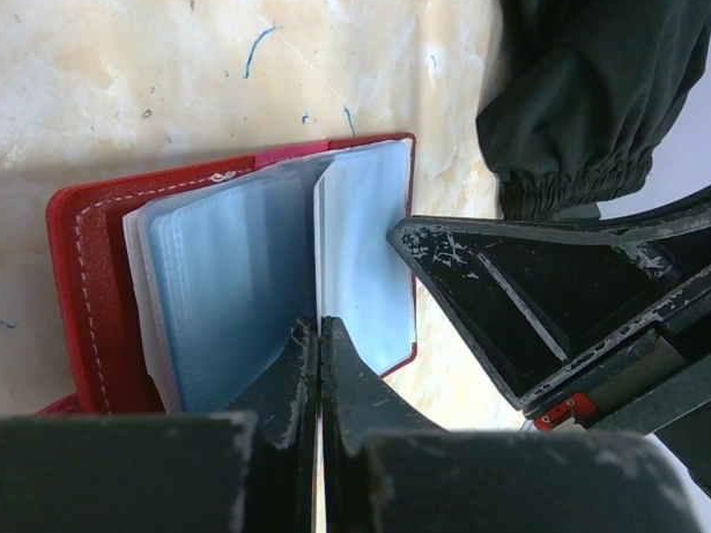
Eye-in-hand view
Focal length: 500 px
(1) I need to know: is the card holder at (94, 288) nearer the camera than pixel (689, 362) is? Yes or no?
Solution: yes
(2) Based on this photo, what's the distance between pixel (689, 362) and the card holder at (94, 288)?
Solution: My estimate is 16.0 cm.
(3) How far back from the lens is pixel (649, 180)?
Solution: About 52.5 cm.
